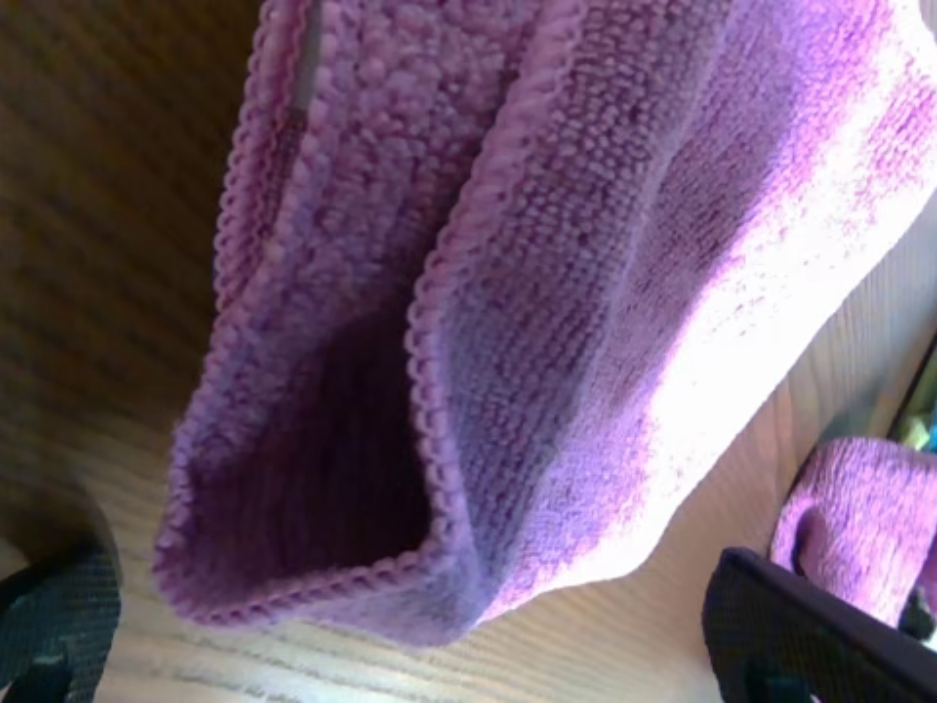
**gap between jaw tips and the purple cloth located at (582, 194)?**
The purple cloth located at (582, 194) sits 0.061 metres from the gripper's fingertips.

